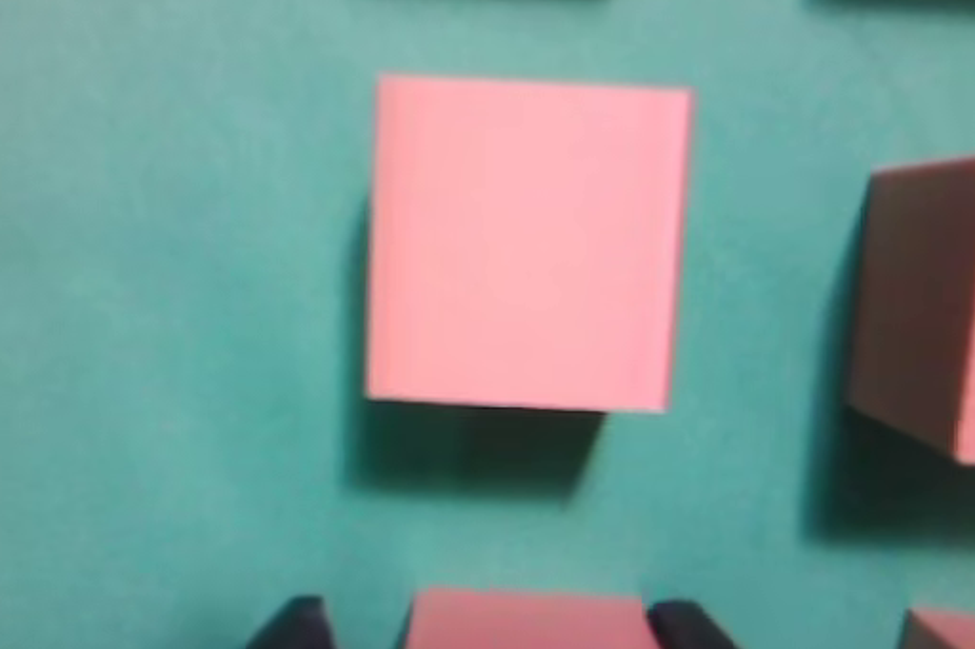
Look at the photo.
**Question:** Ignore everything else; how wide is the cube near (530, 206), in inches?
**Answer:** Something like 1.1 in.

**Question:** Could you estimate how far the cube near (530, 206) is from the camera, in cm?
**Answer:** It's roughly 8.7 cm from the lens.

